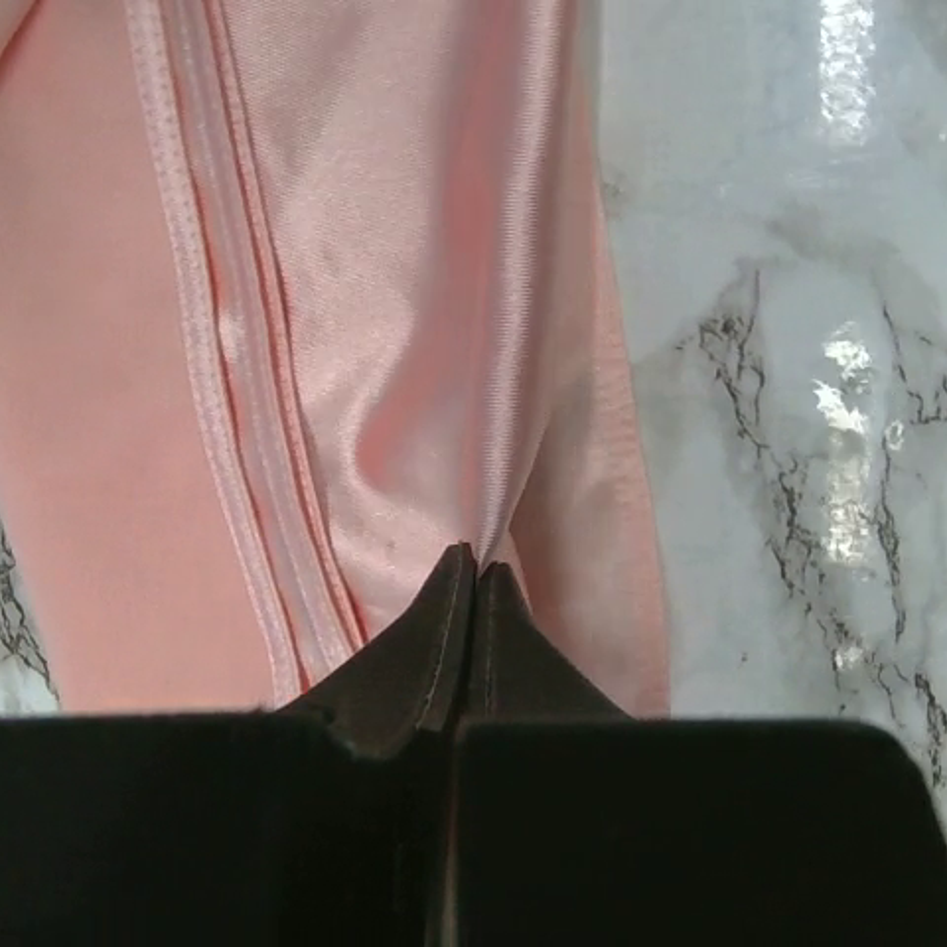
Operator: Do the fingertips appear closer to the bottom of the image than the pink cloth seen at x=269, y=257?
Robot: Yes.
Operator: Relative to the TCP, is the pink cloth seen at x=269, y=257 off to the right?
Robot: No.
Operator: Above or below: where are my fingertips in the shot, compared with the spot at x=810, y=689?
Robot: Above.
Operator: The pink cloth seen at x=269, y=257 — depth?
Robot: About 17.4 centimetres.
